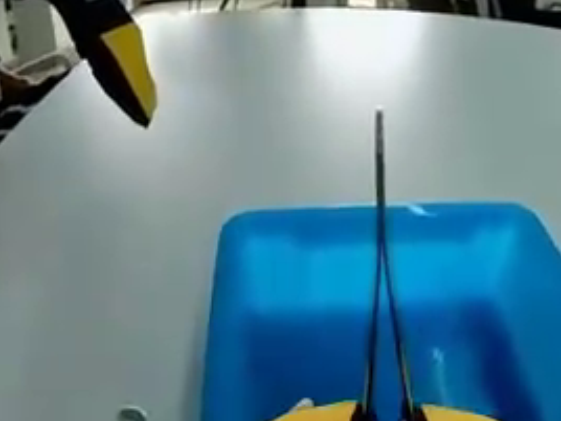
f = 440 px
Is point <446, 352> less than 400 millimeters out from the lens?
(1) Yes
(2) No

(1)

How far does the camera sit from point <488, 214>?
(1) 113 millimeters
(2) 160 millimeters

(2)

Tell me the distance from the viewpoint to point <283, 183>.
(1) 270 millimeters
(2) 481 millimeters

(1)

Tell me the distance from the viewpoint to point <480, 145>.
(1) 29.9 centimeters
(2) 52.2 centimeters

(1)

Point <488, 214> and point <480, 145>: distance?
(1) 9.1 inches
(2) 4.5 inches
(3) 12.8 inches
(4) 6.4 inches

(4)

